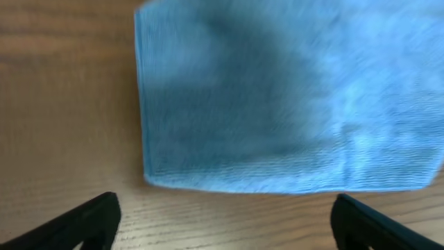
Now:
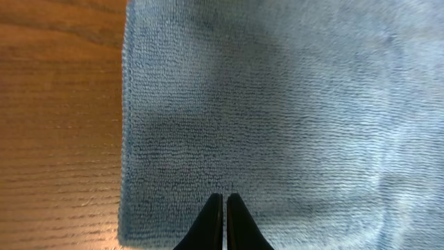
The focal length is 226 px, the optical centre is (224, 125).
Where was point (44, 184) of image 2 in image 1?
[87, 150]
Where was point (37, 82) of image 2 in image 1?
[75, 77]
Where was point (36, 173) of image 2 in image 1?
[81, 142]
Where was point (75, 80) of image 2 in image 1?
[101, 72]
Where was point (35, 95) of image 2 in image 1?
[74, 86]
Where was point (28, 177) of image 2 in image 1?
[75, 146]
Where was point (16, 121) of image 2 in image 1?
[63, 106]
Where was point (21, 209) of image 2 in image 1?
[74, 169]
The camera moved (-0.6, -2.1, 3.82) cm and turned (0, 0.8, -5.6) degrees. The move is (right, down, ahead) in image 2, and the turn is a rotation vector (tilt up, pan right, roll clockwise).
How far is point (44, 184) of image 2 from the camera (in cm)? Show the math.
Match in image 1: (87, 150)
Lens distortion: small
With the camera's turn undone = (87, 150) rotated by (0, -0.8, 5.6) degrees = (81, 136)
Disparity in y = 136 - 184 = -48 px
Pixels from centre = 136 - 125 = 11 px
Depth = (focal length · move down - pixels from centre · move ahead) / disparity = (226 · (-2.1) - 11 · 3.82) / (-48) = (-474.6 - 42.02) / (-48) = -516.62 / (-48) = 10.8 cm
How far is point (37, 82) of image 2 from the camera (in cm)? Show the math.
Match in image 1: (75, 77)
Lens distortion: small
With the camera's turn undone = (75, 77) rotated by (0, -0.8, 5.6) degrees = (76, 62)
Disparity in x = 76 - 37 = 39 px
Pixels from centre = 76 - 224 = -148 px
Depth = (focal length · move right - pixels from centre · move ahead) / disparity = (226 · (-0.6) - (-148) · 3.82) / 39 = (-135.6 - (-565.36)) / 39 = 429.76 / 39 = 11.0 cm
